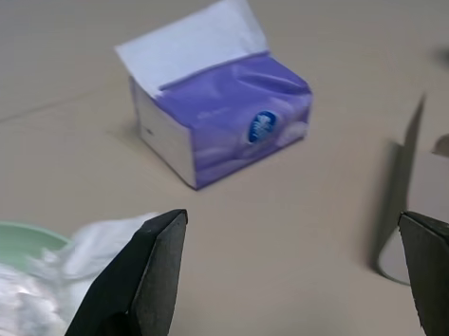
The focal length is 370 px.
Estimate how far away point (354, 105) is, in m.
0.385
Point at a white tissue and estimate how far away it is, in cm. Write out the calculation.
Pixel: (224, 32)
Edges: (179, 20), (202, 70)
Span in pixels = √((202 - 179)² + (70 - 20)²) = 55 px
True span ≈ 4.2 cm
Distance = focal length · true span / span in pixels = 370 · 4.2 / 55 = 28.3 cm
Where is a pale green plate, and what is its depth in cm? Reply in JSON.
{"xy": [5, 243], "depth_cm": 20.7}
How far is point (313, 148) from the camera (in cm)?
32.7
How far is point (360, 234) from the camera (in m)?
0.256
